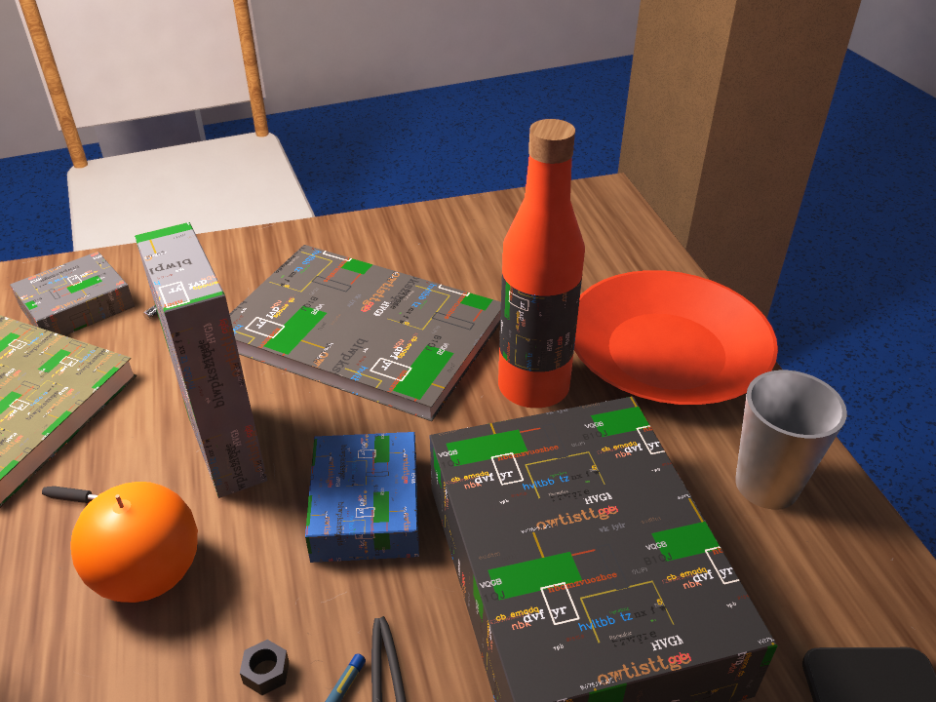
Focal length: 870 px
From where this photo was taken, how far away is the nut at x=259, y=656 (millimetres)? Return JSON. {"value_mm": 537}
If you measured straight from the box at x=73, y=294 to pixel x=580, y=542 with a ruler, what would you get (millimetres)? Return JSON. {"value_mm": 511}
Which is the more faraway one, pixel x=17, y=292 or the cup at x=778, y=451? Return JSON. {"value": "pixel x=17, y=292"}
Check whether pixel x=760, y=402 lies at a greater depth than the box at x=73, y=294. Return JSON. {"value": false}
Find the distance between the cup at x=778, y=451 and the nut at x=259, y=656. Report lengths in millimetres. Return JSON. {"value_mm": 360}
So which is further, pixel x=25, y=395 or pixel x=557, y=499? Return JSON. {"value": "pixel x=25, y=395"}
